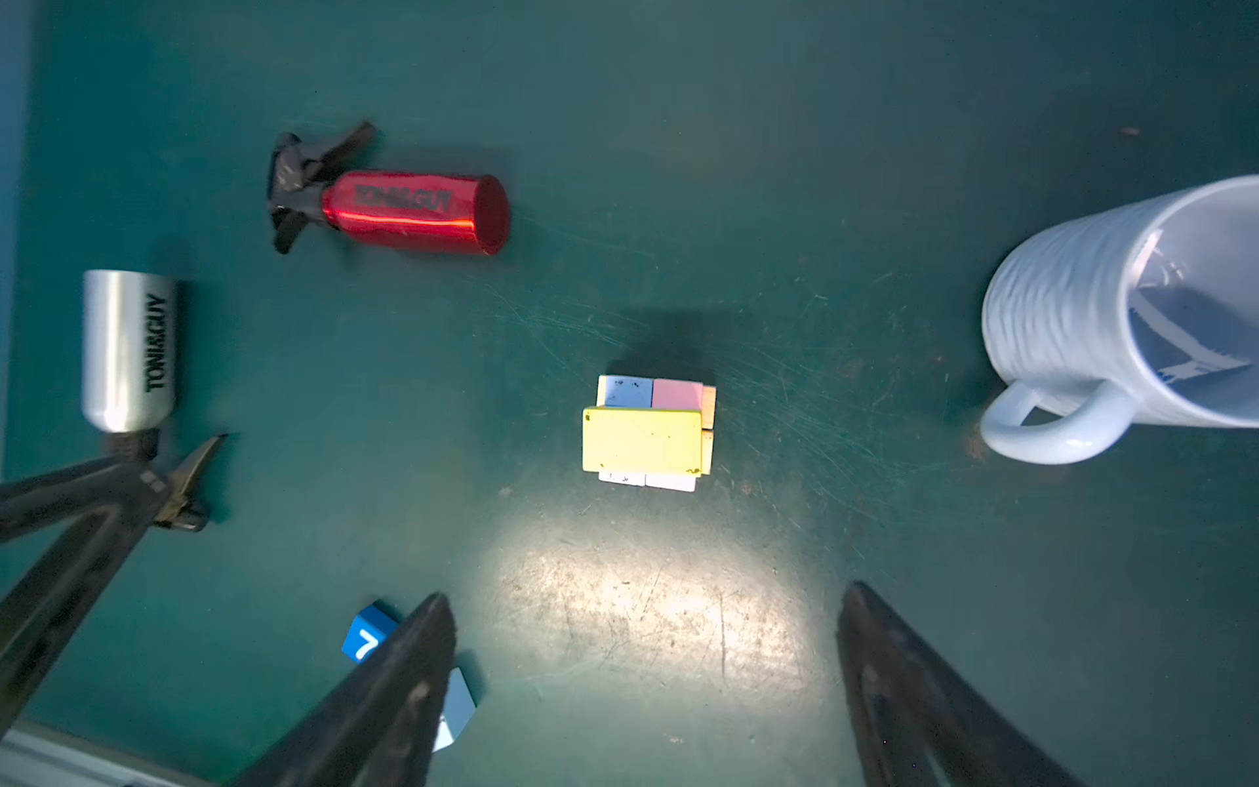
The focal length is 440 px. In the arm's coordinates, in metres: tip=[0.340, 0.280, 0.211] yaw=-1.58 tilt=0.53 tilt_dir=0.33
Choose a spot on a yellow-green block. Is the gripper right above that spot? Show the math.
Yellow-green block: at (631, 441)
Going straight down, the gripper lands at: (677, 478)
Offset right in the image ≈ -0.023 m
Offset up in the image ≈ 0.017 m
Image right, in the arm's axes = (cos(yaw), sin(yaw)) = (cos(-1.58), sin(-1.58)) = (-0.009, -1.000)
Image up, in the arm's axes = (-sin(yaw), cos(yaw)) = (1.000, -0.009)
Move = offset right * image right + offset up * image up = -0.023 * (-0.009, -1.000) + 0.017 * (1.000, -0.009) = (0.017, 0.023) m
Target = tip + move = (0.340, 0.280) + (0.017, 0.023) = (0.357, 0.303) m
Distance to move = sqrt(0.017^2 + 0.023^2) = 0.029 m
Lined up (within 0.02 m)? 0.029 >= 0.02, so no
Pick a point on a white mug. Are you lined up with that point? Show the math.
White mug: at (1121, 302)
Going straight down, the gripper lands at: (677, 478)
Offset right in the image ≈ 0.178 m
Offset up in the image ≈ 0.073 m
Image right, in the arm's axes = (cos(yaw), sin(yaw)) = (cos(-1.58), sin(-1.58)) = (-0.009, -1.000)
Image up, in the arm's axes = (-sin(yaw), cos(yaw)) = (1.000, -0.009)
Move = offset right * image right + offset up * image up = 0.178 * (-0.009, -1.000) + 0.073 * (1.000, -0.009) = (0.071, -0.179) m
Target = tip + move = (0.340, 0.280) + (0.071, -0.179) = (0.411, 0.101) m
Distance to move = sqrt(0.071^2 + (-0.179)^2) = 0.193 m
Lined up (within 0.02 m)? 0.193 >= 0.02, so no
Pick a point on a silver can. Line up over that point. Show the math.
Silver can: at (128, 302)
Going straight down, the gripper lands at: (677, 478)
Offset right in the image ≈ -0.406 m
Offset up in the image ≈ 0.098 m
Image right, in the arm's axes = (cos(yaw), sin(yaw)) = (cos(-1.58), sin(-1.58)) = (-0.009, -1.000)
Image up, in the arm's axes = (-sin(yaw), cos(yaw)) = (1.000, -0.009)
Move = offset right * image right + offset up * image up = -0.406 * (-0.009, -1.000) + 0.098 * (1.000, -0.009) = (0.102, 0.405) m
Target = tip + move = (0.340, 0.280) + (0.102, 0.405) = (0.442, 0.685) m
Distance to move = sqrt(0.102^2 + 0.405^2) = 0.418 m
Lined up before moving (within 0.02 m)? 0.418 >= 0.02, so no
